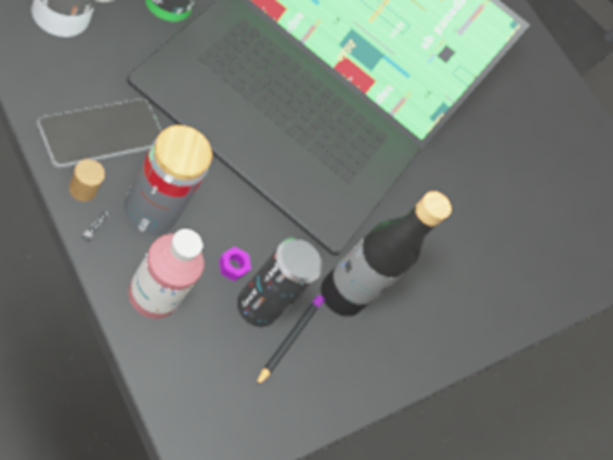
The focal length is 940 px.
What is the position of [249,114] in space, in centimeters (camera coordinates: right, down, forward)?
(-7.5, -15.3, 123.6)

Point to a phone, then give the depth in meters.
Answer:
(99,132), 1.134 meters

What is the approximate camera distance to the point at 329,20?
130.8 centimetres

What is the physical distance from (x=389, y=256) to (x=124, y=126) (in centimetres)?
36.7

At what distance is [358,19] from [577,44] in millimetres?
1220

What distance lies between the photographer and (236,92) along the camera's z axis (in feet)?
4.084

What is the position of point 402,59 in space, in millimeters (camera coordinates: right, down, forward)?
(131, -235, 1302)

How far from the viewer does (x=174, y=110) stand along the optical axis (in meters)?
1.190

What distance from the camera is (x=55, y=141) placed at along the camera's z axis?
1.104m

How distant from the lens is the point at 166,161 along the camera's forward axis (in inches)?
39.03

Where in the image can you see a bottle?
(166, 274)

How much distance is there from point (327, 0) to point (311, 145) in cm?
21.2

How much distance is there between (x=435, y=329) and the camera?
3.970 feet

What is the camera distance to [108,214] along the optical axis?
3.569 feet

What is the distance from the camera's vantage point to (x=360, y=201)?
1242mm
